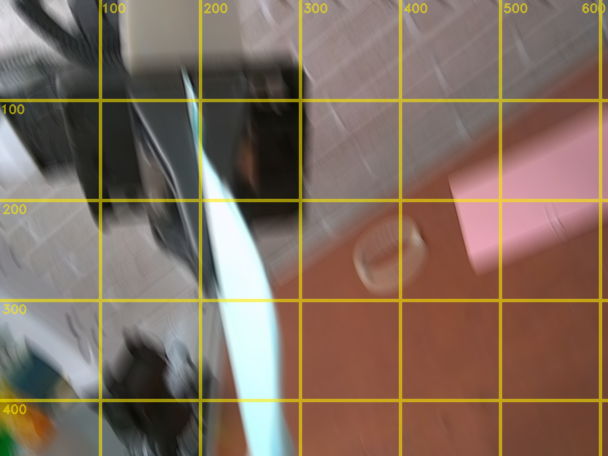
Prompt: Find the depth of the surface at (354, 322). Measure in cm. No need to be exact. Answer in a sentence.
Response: The distance between the lens and the surface at (354, 322) is 52 cm.

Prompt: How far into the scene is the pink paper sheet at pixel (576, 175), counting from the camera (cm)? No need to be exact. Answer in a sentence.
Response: Seen from the camera, the pink paper sheet at pixel (576, 175) lies at a depth of 47 cm.

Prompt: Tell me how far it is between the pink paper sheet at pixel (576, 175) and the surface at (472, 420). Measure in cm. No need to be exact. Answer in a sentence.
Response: The pink paper sheet at pixel (576, 175) and the surface at (472, 420) are 28 cm apart.

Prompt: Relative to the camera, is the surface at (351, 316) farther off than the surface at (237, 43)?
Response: yes

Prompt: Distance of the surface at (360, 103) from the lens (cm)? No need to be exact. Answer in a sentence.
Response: The distance between the camera and the surface at (360, 103) comes out to 69 cm.

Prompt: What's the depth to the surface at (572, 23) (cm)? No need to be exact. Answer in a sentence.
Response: The depth of the surface at (572, 23) is 66 cm.

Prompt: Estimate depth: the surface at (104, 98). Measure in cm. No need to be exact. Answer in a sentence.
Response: Measured from the camera, the surface at (104, 98) is 18 cm away.

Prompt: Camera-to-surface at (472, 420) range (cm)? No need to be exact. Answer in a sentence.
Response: The distance from the camera to the surface at (472, 420) is 35 cm.

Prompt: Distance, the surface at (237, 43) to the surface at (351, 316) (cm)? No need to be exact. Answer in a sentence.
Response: In the real scene, the surface at (237, 43) and the surface at (351, 316) are separated by 38 cm, point to point.

